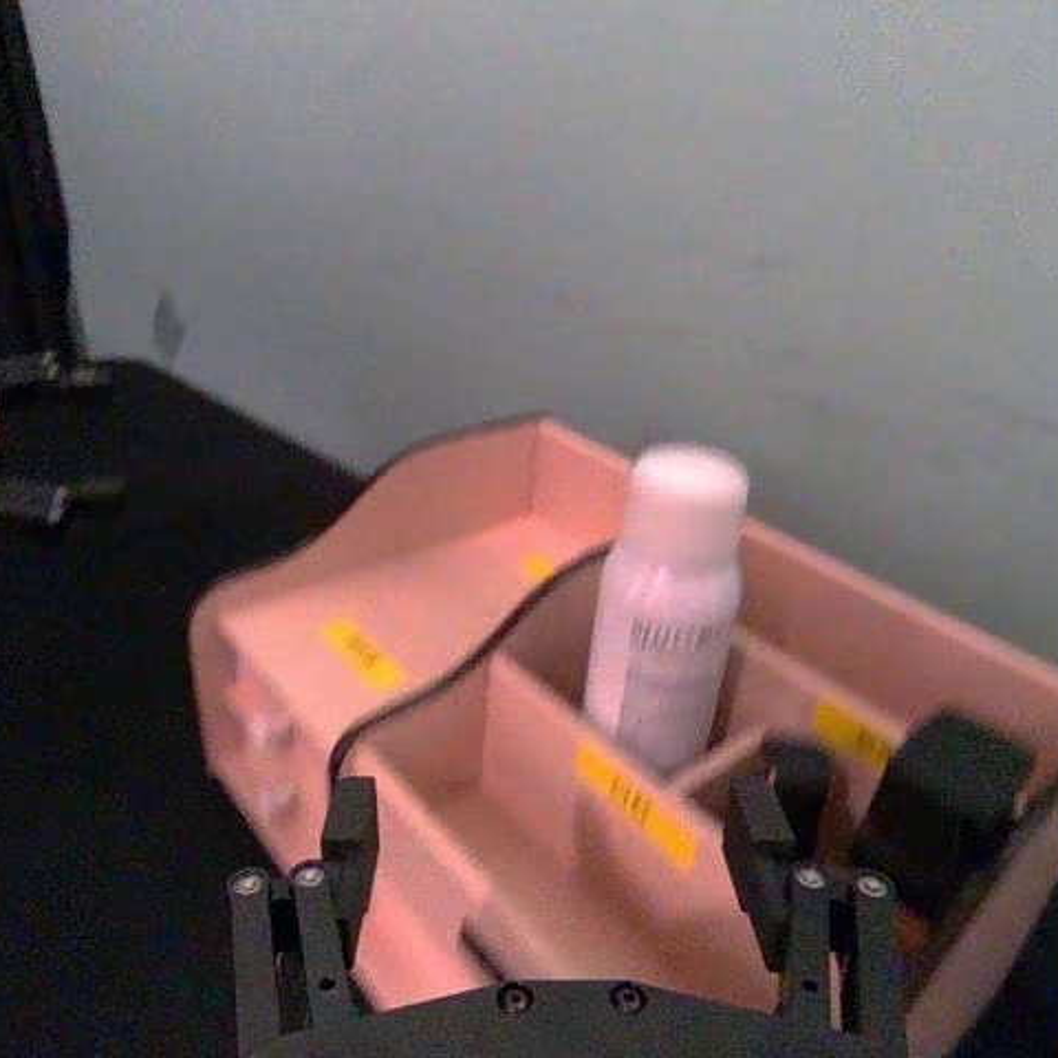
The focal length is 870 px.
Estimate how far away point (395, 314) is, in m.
0.599
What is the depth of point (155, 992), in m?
0.301
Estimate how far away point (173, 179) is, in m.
0.752
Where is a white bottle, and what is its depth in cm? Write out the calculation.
Pixel: (666, 607)
Edges: (600, 592), (733, 621)
Size in the image = √((733 − 600)² + (621 − 592)²) = 136 px
Physical size ≈ 4.1 cm
Depth = focal length × physical size / size in the image = 870 × 4.1 / 136 = 26.2 cm
